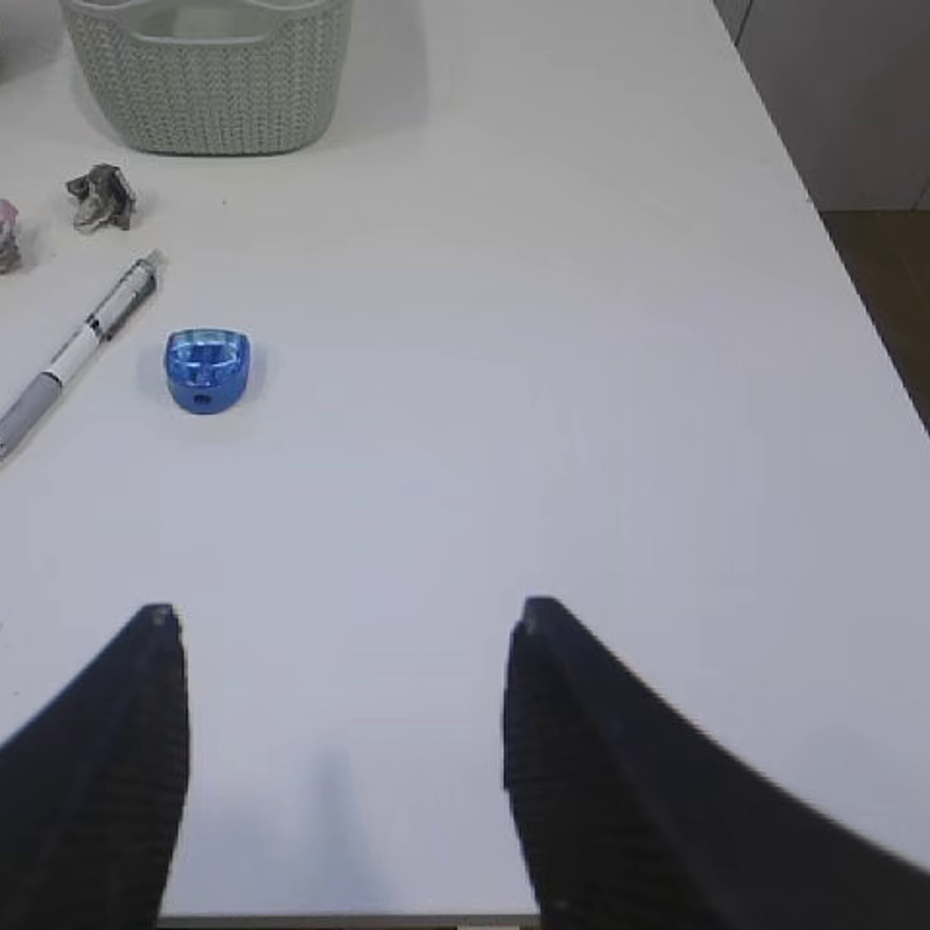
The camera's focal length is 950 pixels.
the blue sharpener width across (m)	0.036
